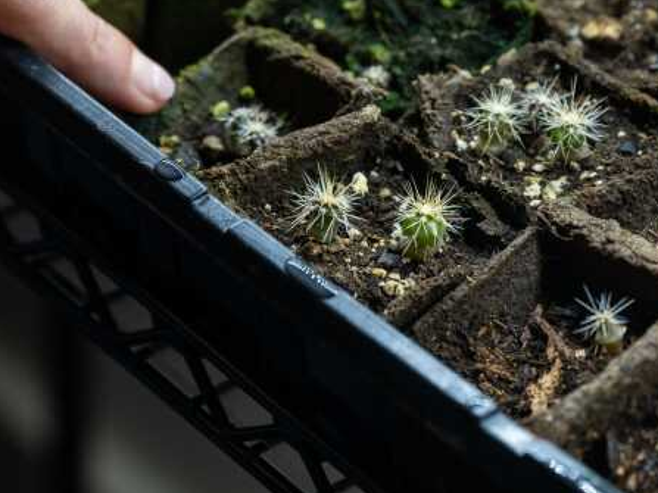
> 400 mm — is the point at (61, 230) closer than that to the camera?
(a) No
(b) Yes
(a)
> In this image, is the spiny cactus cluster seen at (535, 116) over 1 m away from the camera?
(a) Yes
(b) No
(b)
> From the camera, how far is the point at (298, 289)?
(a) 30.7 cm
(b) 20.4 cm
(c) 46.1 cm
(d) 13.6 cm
(c)
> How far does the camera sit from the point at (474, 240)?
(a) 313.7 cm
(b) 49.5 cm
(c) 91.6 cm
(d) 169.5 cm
(b)
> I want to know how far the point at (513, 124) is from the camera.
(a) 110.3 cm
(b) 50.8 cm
(b)
